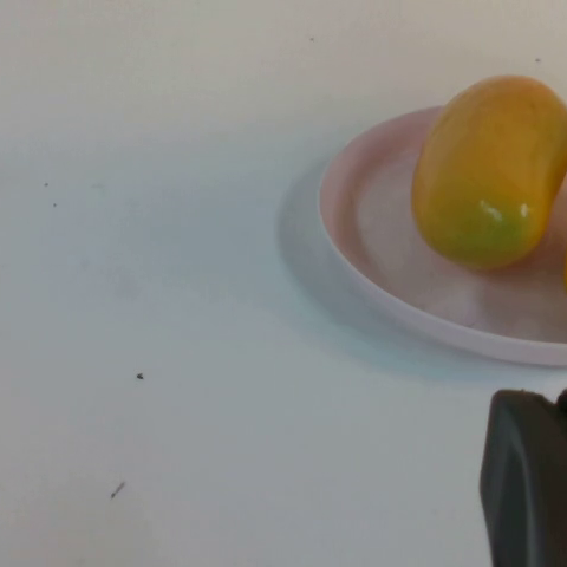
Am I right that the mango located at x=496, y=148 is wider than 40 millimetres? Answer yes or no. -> yes
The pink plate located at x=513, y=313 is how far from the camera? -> roughly 306 millimetres
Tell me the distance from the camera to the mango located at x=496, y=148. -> roughly 289 millimetres
